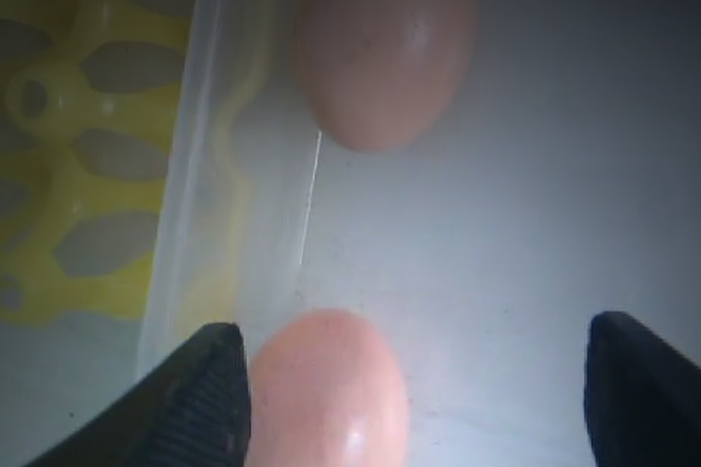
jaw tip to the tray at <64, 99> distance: 110 millimetres
